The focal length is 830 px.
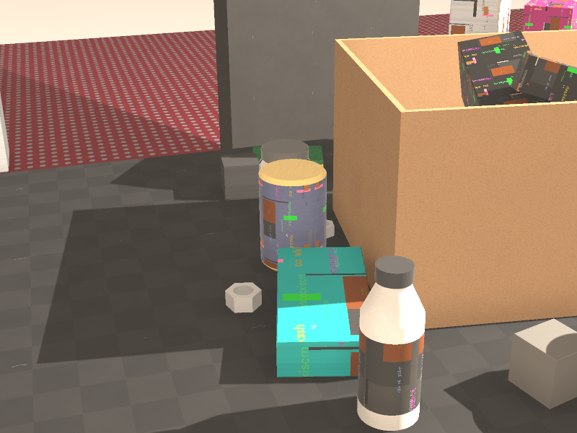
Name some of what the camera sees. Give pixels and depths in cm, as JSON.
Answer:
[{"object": "block", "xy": [239, 176], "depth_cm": 109.6}, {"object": "can", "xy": [291, 207], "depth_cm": 87.9}, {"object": "cube", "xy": [545, 362], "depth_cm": 68.2}, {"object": "bottle", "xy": [391, 348], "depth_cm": 63.6}]

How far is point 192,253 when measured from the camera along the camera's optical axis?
96.3 cm

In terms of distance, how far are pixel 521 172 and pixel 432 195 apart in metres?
0.084

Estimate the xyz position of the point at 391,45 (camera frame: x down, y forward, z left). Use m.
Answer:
(-0.204, 0.992, -0.123)

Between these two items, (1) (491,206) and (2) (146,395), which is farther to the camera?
(1) (491,206)

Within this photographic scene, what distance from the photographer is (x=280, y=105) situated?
2.302m

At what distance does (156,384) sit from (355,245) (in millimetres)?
312

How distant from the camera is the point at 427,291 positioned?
2.595ft

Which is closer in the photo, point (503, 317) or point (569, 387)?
point (569, 387)

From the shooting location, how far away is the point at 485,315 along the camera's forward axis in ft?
2.663

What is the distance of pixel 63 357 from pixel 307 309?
230 millimetres

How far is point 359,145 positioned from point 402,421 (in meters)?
0.328

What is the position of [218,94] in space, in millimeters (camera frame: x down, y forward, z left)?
(-354, 2406, 201)

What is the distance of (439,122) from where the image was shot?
0.723 m

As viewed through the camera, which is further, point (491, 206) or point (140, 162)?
point (140, 162)

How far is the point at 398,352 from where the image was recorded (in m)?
0.638

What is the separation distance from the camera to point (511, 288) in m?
0.803

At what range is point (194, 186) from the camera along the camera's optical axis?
115.3 centimetres
